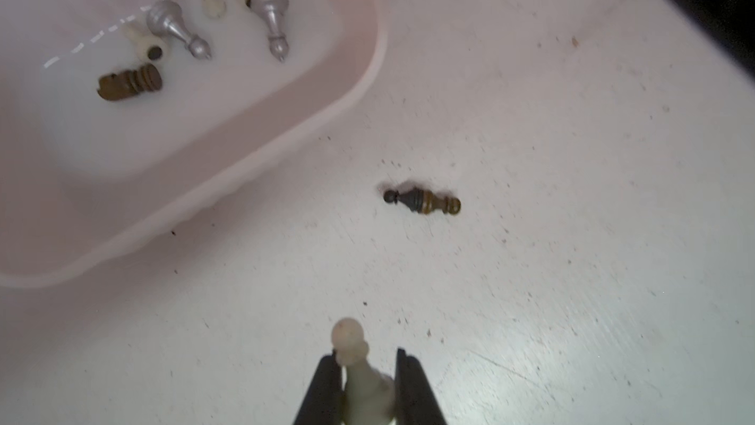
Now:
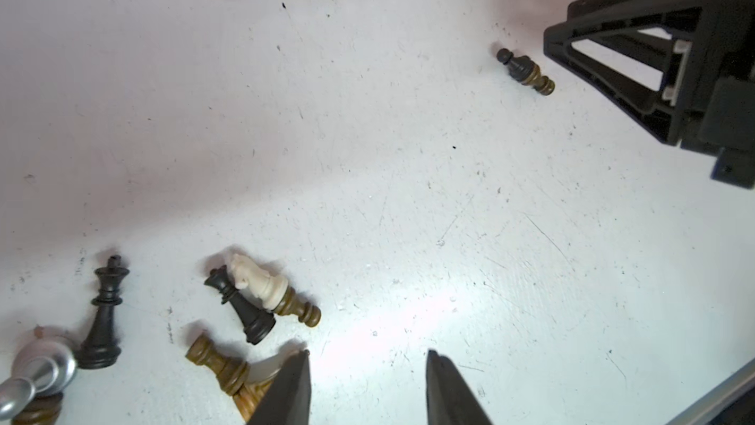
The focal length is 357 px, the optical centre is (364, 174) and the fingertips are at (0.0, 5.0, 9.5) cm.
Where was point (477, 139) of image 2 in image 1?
[389, 286]
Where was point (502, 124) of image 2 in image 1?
[415, 260]
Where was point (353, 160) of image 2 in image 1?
[263, 350]
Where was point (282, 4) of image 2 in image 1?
[171, 232]
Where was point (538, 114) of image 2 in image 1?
[455, 234]
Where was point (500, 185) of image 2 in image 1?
[428, 326]
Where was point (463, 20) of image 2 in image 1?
[345, 173]
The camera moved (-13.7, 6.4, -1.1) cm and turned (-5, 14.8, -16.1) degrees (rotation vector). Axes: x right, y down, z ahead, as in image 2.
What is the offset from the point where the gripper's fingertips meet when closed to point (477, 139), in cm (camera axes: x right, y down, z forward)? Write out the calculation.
In image 1: (389, 286)
Lens distortion: small
Corrected for the turn = (389, 286) rotated by (5, -14.8, 16.1) degrees = (269, 245)
Shift in x = 269 - 477 = -208 px
Pixels from centre = 269 - 364 = -95 px
Depth = (focal length * move right - pixels from centre * move ahead) / shift = (357 * (-13.7) - (-95) * (-1.1)) / (-208) = (-4890.9 - 104.5) / (-208) = -4995.4 / (-208) = 24.0 cm
Right of the camera ≈ 7.6 cm
Down from the camera ≈ -2.2 cm
From the fingertips = (right, down, depth) - fingertips = (7.6, -2.2, 24.0) - (0.0, 5.0, 9.5) = (7.6, -7.2, 14.5) cm
Between the fingers? no
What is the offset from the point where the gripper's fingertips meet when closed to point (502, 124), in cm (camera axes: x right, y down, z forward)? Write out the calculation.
In image 1: (415, 260)
Lens distortion: small
Corrected for the turn = (415, 260) rotated by (5, -14.8, 16.1) degrees = (302, 226)
Shift in x = 302 - 502 = -200 px
Pixels from centre = 302 - 364 = -62 px
Depth = (focal length * move right - pixels from centre * move ahead) / shift = (357 * (-13.7) - (-62) * (-1.1)) / (-200) = (-4890.9 - 68.2) / (-200) = -4959.1 / (-200) = 24.8 cm
Right of the camera ≈ 9.6 cm
Down from the camera ≈ -3.3 cm
From the fingertips = (right, down, depth) - fingertips = (9.6, -3.3, 24.8) - (0.0, 5.0, 9.5) = (9.6, -8.3, 15.3) cm
Between the fingers? no
